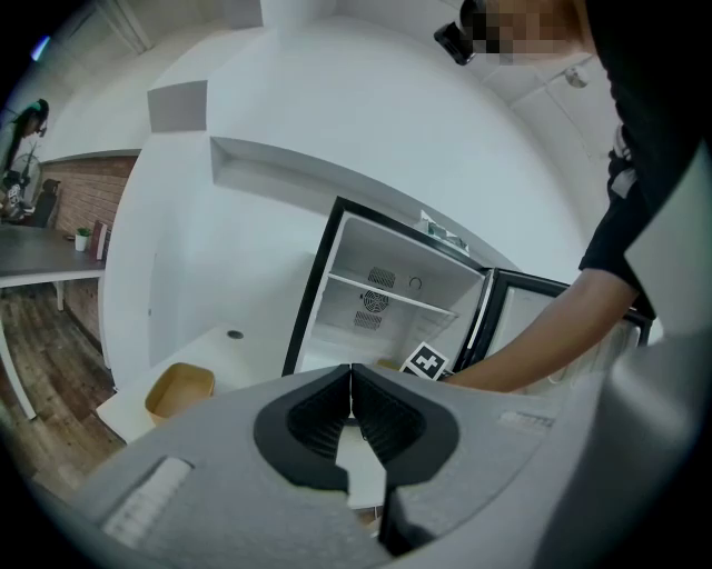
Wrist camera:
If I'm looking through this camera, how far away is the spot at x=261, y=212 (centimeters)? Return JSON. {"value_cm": 62.2}
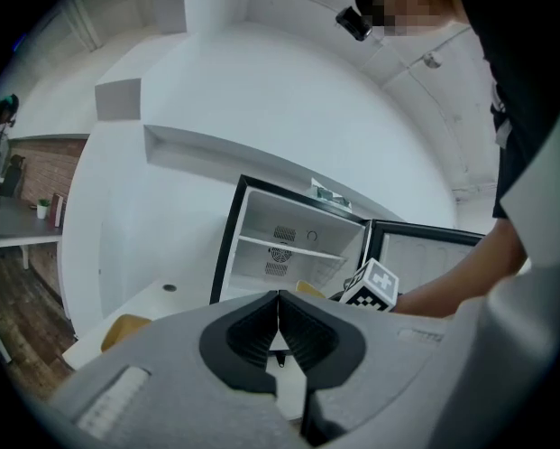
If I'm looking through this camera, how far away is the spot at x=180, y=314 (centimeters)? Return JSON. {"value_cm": 6.0}
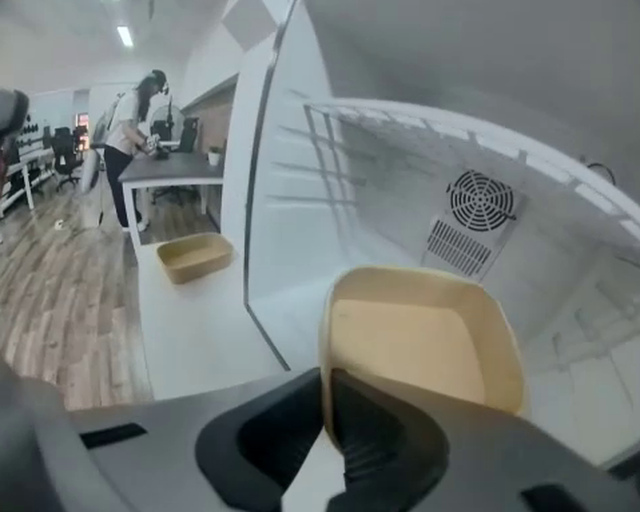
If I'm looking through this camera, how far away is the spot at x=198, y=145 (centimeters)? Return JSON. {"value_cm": 234.0}
